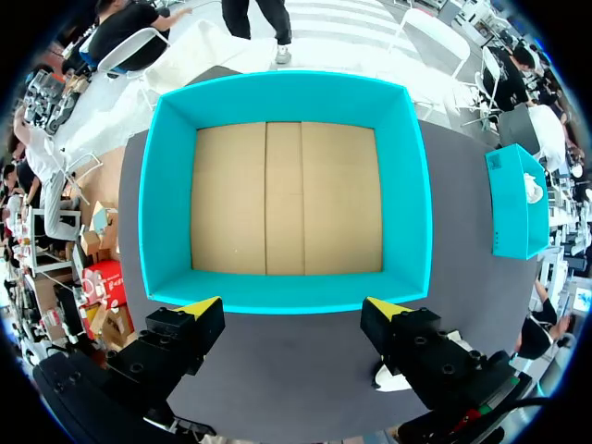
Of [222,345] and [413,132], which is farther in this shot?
[222,345]

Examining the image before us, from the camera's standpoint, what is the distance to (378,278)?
285 millimetres

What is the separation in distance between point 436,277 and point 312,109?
1.394ft

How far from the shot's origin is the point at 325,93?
242 millimetres

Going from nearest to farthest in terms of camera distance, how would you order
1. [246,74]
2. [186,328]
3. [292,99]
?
[186,328] < [246,74] < [292,99]

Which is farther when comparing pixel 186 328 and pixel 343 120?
pixel 343 120

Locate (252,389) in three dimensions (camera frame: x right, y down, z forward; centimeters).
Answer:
(-9.9, 39.1, 33.9)

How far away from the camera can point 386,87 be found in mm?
205

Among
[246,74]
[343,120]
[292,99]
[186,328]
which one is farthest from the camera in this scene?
[343,120]

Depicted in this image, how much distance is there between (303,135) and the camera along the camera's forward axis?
0.330 m

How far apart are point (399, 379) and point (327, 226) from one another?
0.395 meters

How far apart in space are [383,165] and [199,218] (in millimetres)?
350

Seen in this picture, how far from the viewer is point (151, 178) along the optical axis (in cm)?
21.2

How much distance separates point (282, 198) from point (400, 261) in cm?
22.1

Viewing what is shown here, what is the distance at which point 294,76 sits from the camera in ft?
0.671

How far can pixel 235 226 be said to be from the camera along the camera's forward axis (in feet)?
1.086

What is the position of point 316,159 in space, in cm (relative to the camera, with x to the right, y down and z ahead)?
(4.0, -11.9, 33.2)

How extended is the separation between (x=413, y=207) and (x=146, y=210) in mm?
360

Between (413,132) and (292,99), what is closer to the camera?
(413,132)

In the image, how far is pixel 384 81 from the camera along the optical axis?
198 mm

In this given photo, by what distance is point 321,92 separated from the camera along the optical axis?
0.241 metres

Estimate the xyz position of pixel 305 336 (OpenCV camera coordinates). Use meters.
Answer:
(0.022, 0.214, 0.339)

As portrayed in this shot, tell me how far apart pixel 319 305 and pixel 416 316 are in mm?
144
